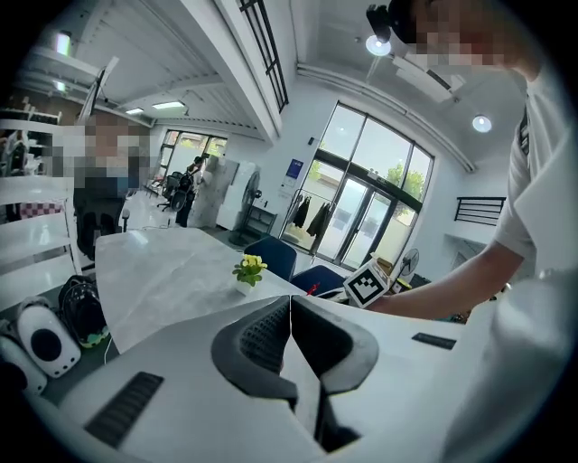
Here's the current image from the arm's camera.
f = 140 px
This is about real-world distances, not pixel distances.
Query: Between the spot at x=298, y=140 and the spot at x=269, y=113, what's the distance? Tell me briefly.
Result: It's about 1.24 m.
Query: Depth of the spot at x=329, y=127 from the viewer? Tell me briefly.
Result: Looks like 3.64 m.
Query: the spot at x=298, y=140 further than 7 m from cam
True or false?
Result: False
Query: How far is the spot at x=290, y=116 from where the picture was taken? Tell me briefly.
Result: Roughly 3.47 m from the viewpoint.
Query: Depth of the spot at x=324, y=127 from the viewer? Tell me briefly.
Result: About 3.44 m.
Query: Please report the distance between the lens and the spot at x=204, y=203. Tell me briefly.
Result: About 3.56 m from the camera.
